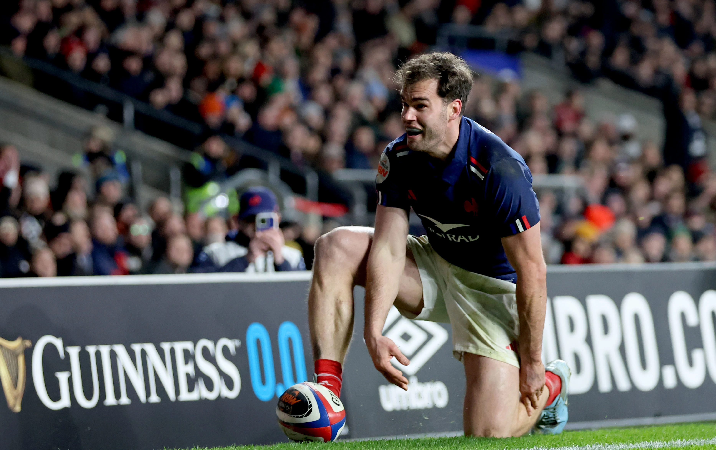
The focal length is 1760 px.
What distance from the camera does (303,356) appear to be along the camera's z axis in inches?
438

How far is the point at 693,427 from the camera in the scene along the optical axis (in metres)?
10.8

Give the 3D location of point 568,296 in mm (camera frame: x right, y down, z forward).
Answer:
(1501, 511, 12506)

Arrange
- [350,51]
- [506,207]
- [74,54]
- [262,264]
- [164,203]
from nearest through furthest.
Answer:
[506,207], [262,264], [164,203], [74,54], [350,51]

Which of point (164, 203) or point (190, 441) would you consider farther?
point (164, 203)

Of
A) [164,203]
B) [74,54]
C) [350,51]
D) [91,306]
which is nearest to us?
[91,306]

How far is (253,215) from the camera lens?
12149 millimetres

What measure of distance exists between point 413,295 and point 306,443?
145 centimetres

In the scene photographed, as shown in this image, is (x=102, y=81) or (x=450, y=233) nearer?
(x=450, y=233)

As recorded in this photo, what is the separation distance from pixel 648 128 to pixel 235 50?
12.6m

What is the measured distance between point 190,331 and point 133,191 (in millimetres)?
10663

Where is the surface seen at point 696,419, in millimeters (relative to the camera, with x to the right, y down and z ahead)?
(2455, 1405, 12730)

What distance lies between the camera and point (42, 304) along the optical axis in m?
9.81

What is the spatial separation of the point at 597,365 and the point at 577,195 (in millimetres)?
11673

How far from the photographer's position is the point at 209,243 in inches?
655

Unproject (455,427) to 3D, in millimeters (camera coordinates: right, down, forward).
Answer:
(642, 1335, 11599)

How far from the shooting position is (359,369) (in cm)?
1132

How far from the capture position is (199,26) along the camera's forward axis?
2463cm

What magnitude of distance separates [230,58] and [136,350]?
1361cm

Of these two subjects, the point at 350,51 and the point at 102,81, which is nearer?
the point at 102,81

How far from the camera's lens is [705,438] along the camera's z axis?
9098 mm

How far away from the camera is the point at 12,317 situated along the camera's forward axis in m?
9.63

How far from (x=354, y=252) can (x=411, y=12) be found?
23519 millimetres
